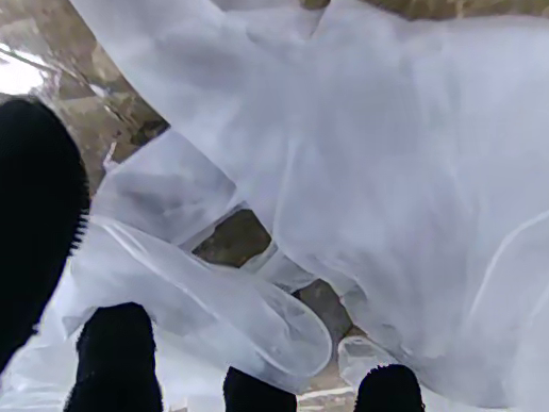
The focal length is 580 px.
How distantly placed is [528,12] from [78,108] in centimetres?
9.0

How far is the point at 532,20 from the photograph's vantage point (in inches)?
4.46

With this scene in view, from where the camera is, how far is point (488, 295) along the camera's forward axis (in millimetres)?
156

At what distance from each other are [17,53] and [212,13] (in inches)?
1.61

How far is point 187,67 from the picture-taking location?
0.368 ft

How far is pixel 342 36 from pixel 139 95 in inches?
1.68

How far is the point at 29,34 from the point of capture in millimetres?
113

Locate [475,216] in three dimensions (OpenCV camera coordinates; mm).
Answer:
(45, 3, 138)

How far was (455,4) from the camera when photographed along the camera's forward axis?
11.1cm

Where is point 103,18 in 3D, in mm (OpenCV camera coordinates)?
(-32, -34, 107)

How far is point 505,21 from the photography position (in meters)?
0.113

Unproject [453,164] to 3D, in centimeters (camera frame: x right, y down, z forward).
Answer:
(3.7, -0.8, 12.7)

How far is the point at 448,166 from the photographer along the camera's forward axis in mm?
127

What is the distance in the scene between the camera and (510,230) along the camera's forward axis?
0.471ft

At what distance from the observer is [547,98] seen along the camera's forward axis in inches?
4.82
